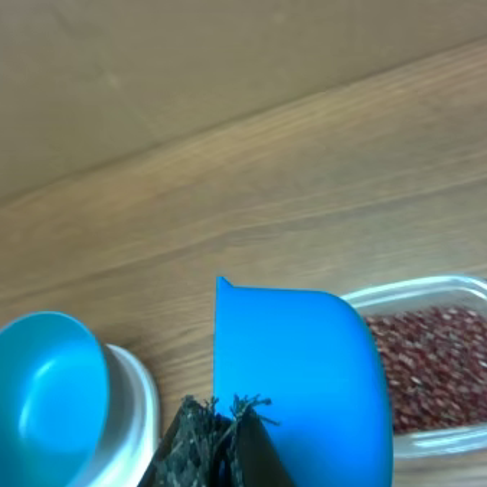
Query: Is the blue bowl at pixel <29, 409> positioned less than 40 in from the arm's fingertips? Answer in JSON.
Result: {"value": true}
